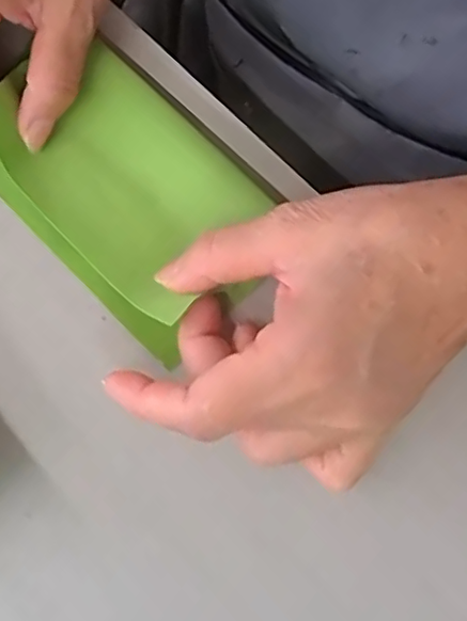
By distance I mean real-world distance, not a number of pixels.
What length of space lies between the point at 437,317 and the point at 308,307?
4.1cm

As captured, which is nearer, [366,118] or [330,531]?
[330,531]

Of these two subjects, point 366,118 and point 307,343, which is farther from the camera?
point 366,118

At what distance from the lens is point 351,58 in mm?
268

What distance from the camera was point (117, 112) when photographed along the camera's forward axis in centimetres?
27.3

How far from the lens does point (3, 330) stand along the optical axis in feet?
0.868

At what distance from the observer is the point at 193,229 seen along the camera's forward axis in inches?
10.70

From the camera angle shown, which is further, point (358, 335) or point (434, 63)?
point (434, 63)

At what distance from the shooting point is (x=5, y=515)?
0.253m

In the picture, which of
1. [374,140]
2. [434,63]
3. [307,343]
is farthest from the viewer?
[374,140]

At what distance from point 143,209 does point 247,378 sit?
0.099 metres

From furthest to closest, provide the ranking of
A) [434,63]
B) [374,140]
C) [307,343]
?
[374,140] > [434,63] > [307,343]

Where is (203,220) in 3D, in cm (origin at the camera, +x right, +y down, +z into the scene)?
(-1.3, -4.0, 27.2)

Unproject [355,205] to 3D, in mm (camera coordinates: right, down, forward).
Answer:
(41, -38, 224)

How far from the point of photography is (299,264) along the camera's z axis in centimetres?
23.0

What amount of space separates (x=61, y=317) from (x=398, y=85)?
17.5 cm

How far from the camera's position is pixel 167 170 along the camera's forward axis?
0.276 m

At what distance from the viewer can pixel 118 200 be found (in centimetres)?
27.4

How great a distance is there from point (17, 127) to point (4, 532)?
165mm

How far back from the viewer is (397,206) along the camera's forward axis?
0.724ft

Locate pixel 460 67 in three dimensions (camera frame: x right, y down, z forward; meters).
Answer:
(0.090, -0.100, 0.260)

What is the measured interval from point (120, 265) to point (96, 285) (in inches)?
0.53

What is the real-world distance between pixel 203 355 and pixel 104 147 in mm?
104
